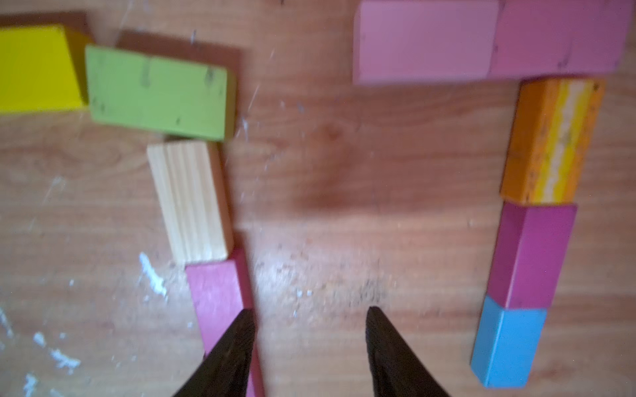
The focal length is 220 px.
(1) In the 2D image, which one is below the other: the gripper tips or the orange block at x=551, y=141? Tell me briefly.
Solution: In the 2D image, the gripper tips are below the orange block at x=551, y=141.
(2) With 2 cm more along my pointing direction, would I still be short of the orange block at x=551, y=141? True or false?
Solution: True
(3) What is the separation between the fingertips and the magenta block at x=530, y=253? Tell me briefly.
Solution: 12.5 cm, roughly.
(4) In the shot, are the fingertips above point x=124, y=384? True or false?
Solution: True.
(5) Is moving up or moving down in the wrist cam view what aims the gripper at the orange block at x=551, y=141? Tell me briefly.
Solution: Shift up, then it points at the orange block at x=551, y=141.
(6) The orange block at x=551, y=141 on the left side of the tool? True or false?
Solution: False
